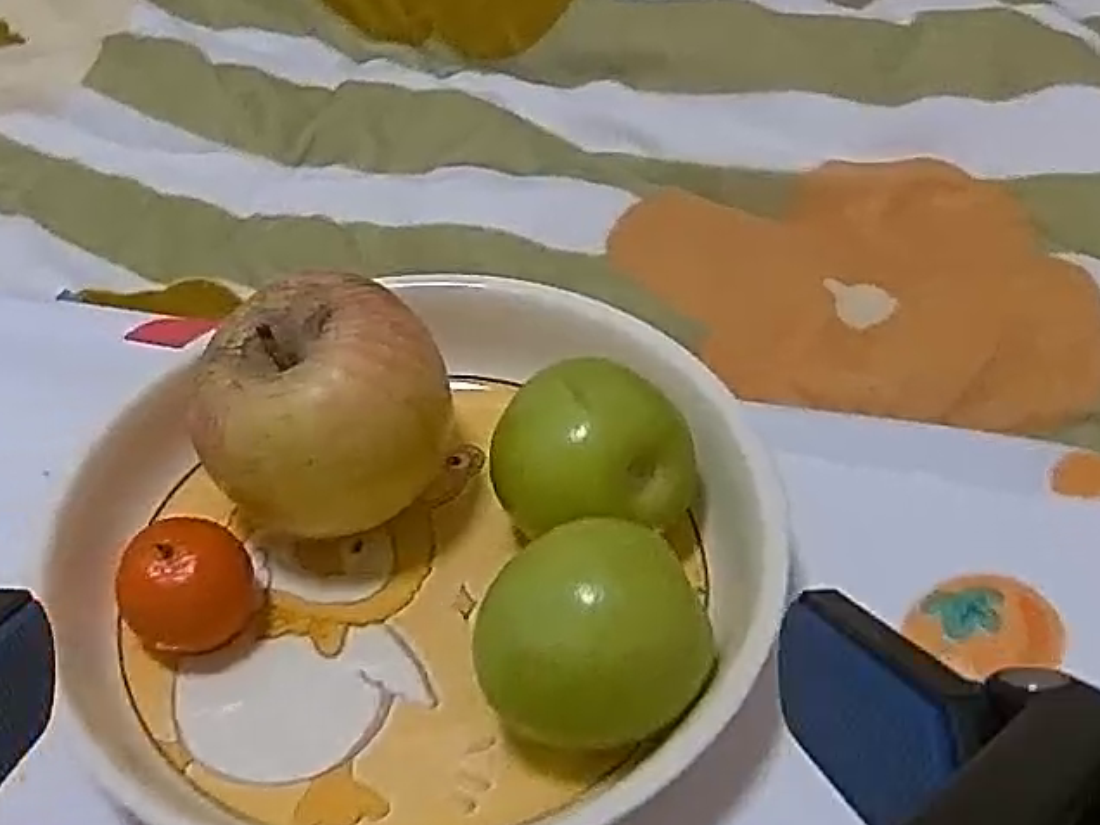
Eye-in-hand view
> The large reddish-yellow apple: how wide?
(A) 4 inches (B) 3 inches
B
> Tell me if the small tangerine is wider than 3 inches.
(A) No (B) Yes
A
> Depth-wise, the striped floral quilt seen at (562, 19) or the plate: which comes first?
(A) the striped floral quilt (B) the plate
B
